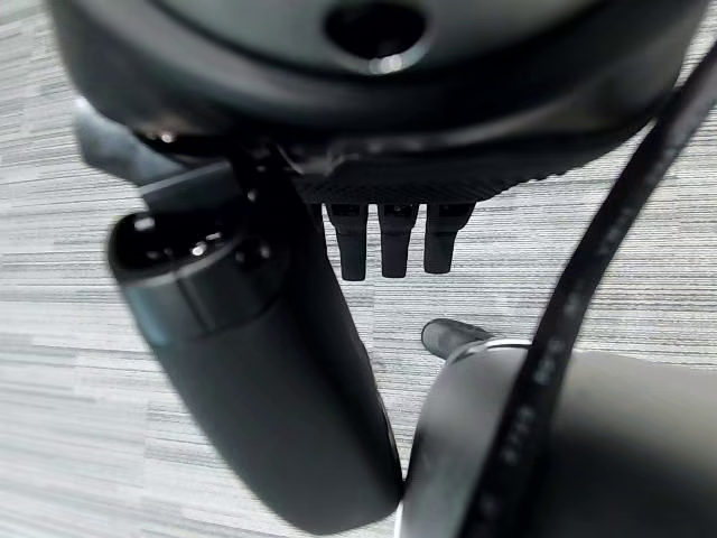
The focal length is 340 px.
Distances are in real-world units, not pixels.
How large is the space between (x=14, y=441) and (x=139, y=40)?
116.6 centimetres

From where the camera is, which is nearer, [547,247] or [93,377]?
[547,247]

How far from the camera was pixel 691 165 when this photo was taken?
0.497 meters

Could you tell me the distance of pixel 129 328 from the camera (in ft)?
2.327

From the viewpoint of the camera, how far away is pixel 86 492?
2.402 feet

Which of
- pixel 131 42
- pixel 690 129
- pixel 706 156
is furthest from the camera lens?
pixel 706 156

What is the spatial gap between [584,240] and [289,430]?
7.7cm

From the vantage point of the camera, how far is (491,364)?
0.089 metres

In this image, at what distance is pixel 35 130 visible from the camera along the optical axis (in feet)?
2.573

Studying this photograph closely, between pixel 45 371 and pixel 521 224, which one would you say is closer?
pixel 521 224

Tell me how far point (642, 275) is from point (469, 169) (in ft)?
1.994

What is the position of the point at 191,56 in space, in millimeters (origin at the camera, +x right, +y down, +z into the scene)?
(-21, -28, 42)

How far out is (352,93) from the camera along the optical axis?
0.154 feet

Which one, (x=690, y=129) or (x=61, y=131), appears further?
(x=61, y=131)

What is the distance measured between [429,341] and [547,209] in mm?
276

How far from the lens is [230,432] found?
0.062 meters

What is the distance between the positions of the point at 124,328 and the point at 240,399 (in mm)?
808

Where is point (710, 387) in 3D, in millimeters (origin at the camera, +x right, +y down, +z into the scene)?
(79, 24, 74)

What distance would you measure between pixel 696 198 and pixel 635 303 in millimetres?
175

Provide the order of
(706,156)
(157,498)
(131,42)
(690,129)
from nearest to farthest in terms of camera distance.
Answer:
(131,42)
(690,129)
(706,156)
(157,498)

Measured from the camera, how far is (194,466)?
2.188 ft

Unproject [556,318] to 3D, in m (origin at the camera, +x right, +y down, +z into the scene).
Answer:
(0.043, 0.008, 0.074)

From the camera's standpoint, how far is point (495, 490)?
56 millimetres
